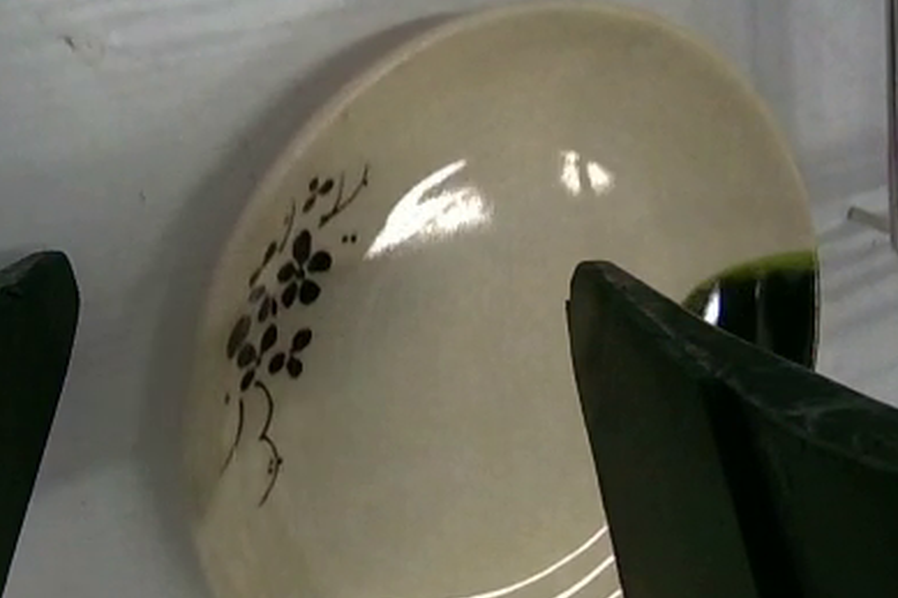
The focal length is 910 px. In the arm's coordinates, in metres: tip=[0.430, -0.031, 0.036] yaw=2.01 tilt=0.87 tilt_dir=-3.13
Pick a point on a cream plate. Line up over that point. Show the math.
Cream plate: at (400, 527)
Where the gripper would land: (282, 261)
Offset right in the picture ≈ 0.029 m
Offset up in the picture ≈ -0.061 m
Picture right, in the arm's axes = (cos(yaw), sin(yaw)) = (cos(2.01), sin(2.01)) = (-0.425, 0.905)
Picture up, in the arm's axes = (-sin(yaw), cos(yaw)) = (-0.905, -0.425)
Move = offset right × picture right + offset up × picture up = 0.029 × (-0.425, 0.905) + (-0.061) × (-0.905, -0.425) = (0.043, 0.052) m
New position = tip + move = (0.430, -0.031) + (0.043, 0.052) = (0.473, 0.021) m
Length of the move = √(0.043² + 0.052²) = 0.067 m
Lined up before the move (within 0.02 m)? 0.067 ≥ 0.02, so no
